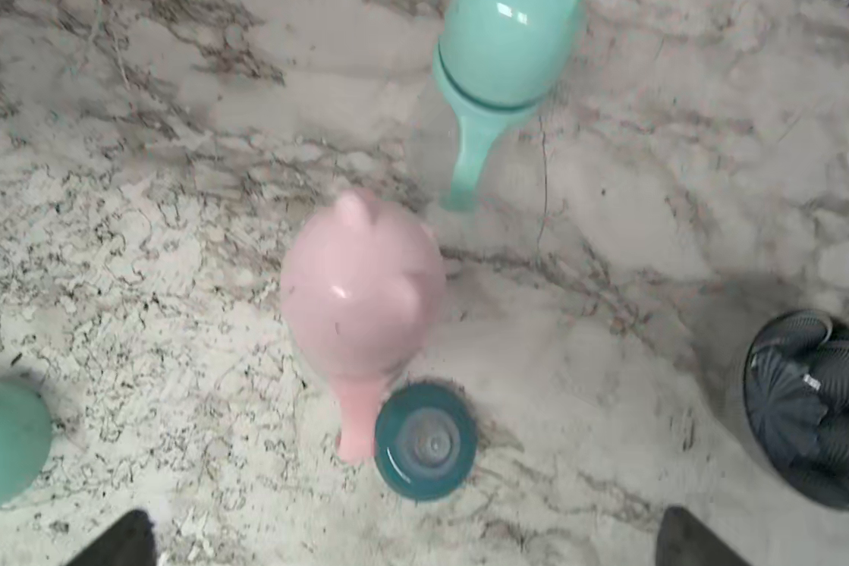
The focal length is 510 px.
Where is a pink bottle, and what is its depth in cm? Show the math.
Position in the image: (363, 278)
Edge pixels: (281, 291), (415, 353)
Size in pixels = √((415 - 281)² + (353 - 291)²) = 148 px
True size ≈ 5.4 cm
Depth = focal length × true size / size in pixels = 510 × 5.4 / 148 = 18.6 cm
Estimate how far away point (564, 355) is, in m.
0.375
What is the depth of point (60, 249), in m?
0.345
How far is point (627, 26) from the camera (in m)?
0.478
